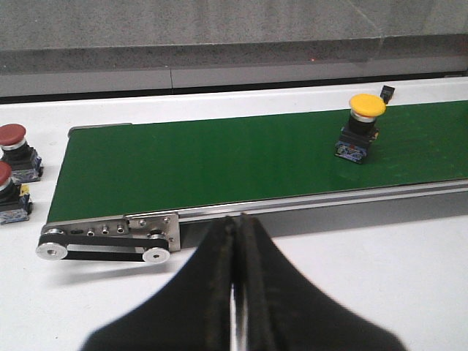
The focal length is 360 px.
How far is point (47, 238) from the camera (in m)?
0.335
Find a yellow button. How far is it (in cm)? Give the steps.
Position in the image: (368, 105)
Edges: (349, 101), (384, 108)
Span in the image = sqrt((384 - 349)^2 + (108 - 101)^2) = 36 px
Physical span: about 3.7 cm
Depth = focal length * physical span / span in the image = 360 * 3.7 / 36 = 37.0 cm
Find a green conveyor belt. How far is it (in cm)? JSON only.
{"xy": [121, 170], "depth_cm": 40.8}
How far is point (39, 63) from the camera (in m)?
0.570
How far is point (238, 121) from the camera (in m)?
0.480
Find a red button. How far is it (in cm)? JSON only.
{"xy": [12, 133], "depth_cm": 43.8}
